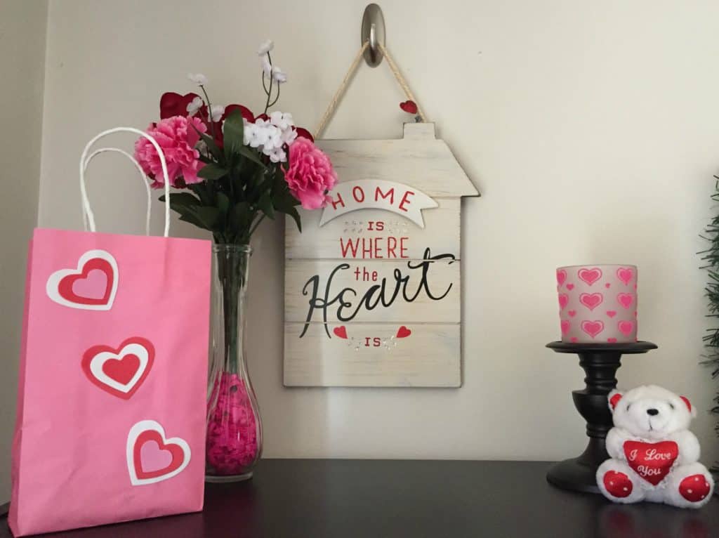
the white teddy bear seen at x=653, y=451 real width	11cm
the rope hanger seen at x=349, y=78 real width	11cm
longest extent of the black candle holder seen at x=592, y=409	13cm
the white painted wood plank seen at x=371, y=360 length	18cm
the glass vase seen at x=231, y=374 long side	22cm
